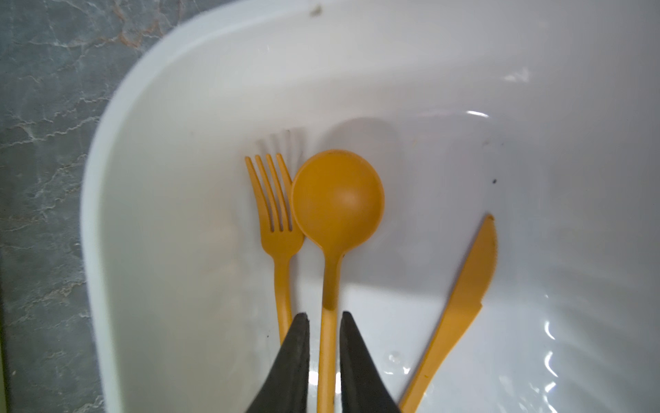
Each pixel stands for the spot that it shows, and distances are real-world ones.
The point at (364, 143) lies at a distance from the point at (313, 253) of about 5.6 cm.
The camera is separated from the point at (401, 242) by 11.1 cm.
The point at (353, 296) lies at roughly 11.5 cm from the camera.
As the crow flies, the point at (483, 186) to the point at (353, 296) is 7.8 cm.
